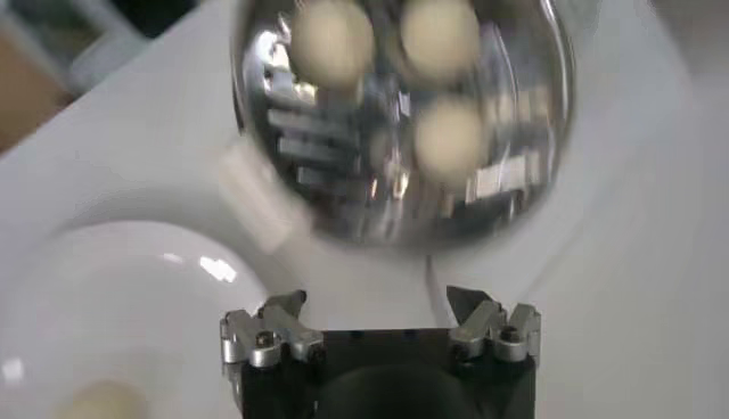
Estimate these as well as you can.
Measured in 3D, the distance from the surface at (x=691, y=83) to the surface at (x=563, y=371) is 23 inches.
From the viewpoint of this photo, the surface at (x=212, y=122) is 18 inches away.
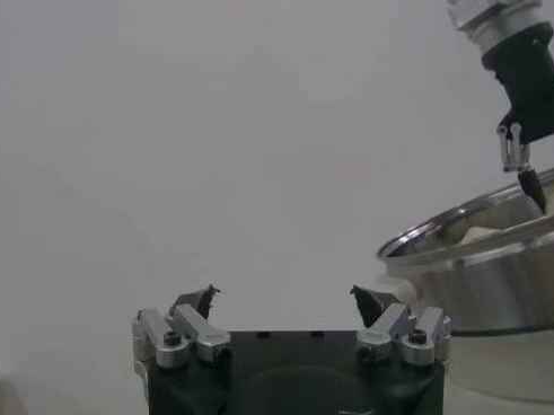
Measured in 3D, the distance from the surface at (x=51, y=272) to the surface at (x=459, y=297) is 25 inches.
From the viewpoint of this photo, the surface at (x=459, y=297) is 11 inches away.
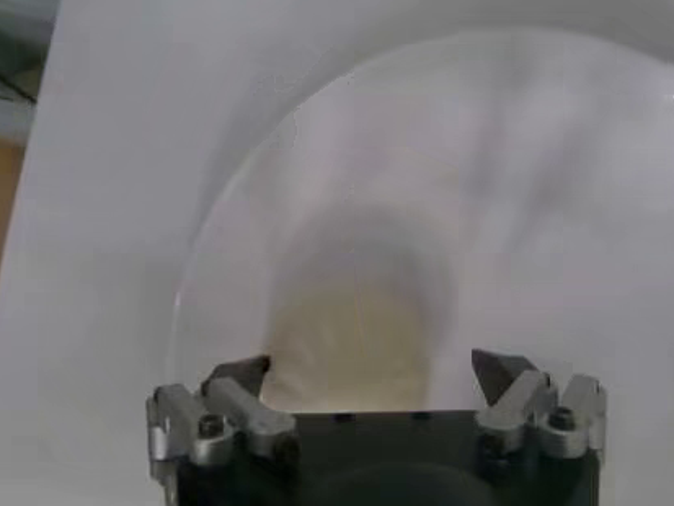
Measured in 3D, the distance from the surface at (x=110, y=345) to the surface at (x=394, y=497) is 8 inches.
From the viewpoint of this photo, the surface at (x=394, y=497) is 5 inches away.
